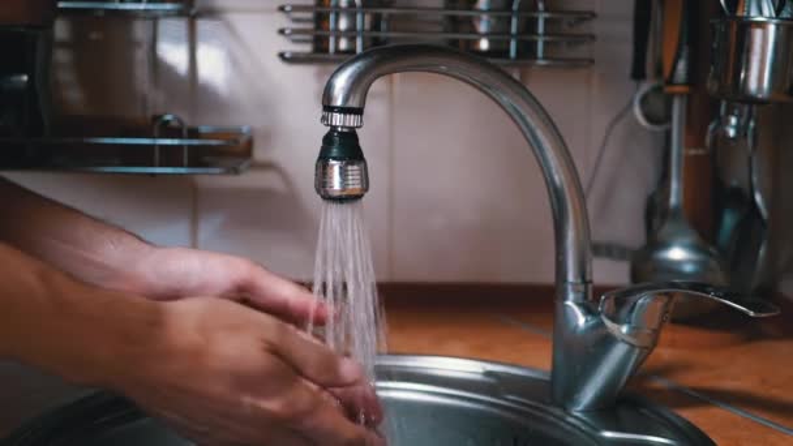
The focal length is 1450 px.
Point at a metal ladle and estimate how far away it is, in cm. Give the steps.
Pixel: (677, 231)
Edges: (674, 95), (680, 317)
Size in the image = √((680 - 674)² + (317 - 95)²) = 222 px
True size ≈ 20.9 cm
Distance from the camera = focal length × true size / size in the image = 1450 × 20.9 / 222 = 136.5 cm
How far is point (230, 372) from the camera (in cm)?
91.2
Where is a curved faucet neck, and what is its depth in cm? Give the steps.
Pixel: (544, 151)
Edges: (406, 47), (578, 407)
Size in the image = √((578 - 406)² + (407 - 47)²) = 399 px
True size ≈ 31.3 cm
Distance from the camera = focal length × true size / size in the image = 1450 × 31.3 / 399 = 113.7 cm
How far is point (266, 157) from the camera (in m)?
1.504
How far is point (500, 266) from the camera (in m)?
1.533
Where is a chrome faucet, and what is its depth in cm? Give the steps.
Pixel: (577, 314)
Edges: (358, 56), (651, 350)
Size in the image = √((651 - 358)² + (350 - 56)²) = 415 px
True size ≈ 32.4 cm
Distance from the camera = focal length × true size / size in the image = 1450 × 32.4 / 415 = 113.2 cm
